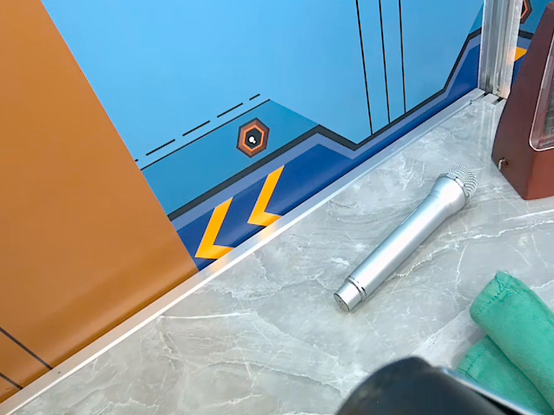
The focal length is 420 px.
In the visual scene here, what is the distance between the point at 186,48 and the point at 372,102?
284mm

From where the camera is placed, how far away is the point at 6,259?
18.74 inches

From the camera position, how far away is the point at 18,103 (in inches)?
16.81

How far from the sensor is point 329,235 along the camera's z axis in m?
0.557

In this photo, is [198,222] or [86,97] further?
[198,222]

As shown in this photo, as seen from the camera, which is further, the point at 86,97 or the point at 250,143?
the point at 250,143

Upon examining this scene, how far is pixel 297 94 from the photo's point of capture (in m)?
0.568

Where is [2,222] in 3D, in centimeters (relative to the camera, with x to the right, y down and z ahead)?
(-25.6, 1.8, 46.0)

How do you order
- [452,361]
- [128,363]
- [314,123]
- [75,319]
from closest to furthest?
[452,361] → [128,363] → [75,319] → [314,123]

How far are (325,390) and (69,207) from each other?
317 mm

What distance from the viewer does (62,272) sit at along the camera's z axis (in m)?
0.510

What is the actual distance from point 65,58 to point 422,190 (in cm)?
42.1

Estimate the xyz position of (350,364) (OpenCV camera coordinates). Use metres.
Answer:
(0.077, 0.153, 0.418)

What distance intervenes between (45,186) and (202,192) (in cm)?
16.1

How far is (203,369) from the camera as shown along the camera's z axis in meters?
0.467

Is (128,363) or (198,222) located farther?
(198,222)

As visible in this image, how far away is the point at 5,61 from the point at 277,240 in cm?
31.7

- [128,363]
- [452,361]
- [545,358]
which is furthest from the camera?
[128,363]

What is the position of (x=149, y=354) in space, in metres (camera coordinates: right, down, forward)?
(-0.140, 0.159, 0.501)

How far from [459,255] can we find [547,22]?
25.3cm

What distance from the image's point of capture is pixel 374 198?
1.916ft

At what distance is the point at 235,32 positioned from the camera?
1.630 feet

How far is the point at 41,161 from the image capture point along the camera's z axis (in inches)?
17.93
